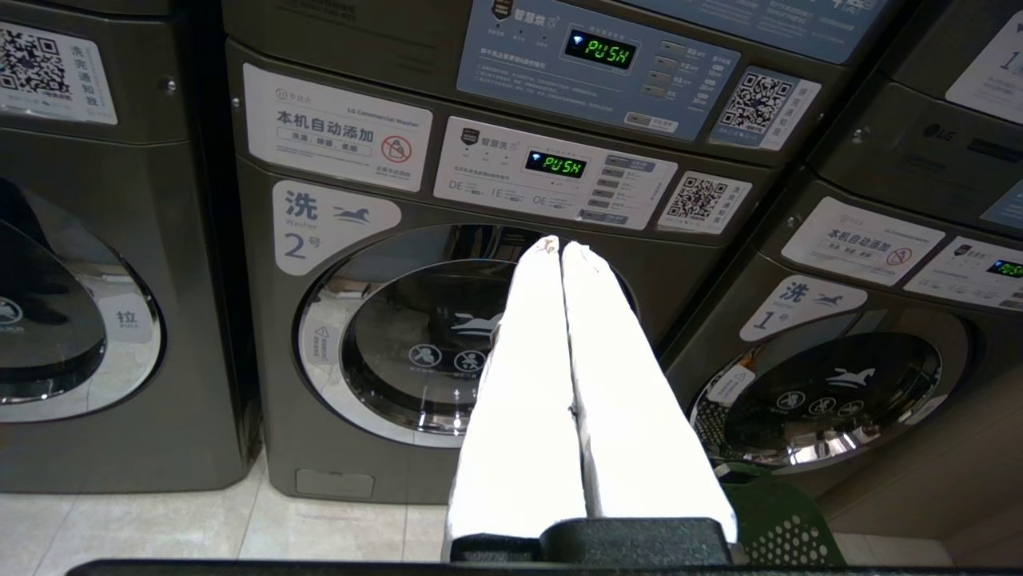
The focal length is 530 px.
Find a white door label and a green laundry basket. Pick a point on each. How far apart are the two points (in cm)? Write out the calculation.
White door label: at (328, 130), depth ≈ 55.7 cm
Green laundry basket: at (786, 538), depth ≈ 119.8 cm
Gap across the image ≈ 111.3 cm
Depth gap = 119.8 - 55.7 = 64.1 cm
Total distance = √(gap across the image² + depth gap²) = √(111.3² + 64.1²) = 128.4 cm
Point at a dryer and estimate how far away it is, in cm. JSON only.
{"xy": [129, 406], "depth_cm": 87.1}
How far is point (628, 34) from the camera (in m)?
0.51
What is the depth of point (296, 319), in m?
0.76
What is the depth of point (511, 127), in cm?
56.8
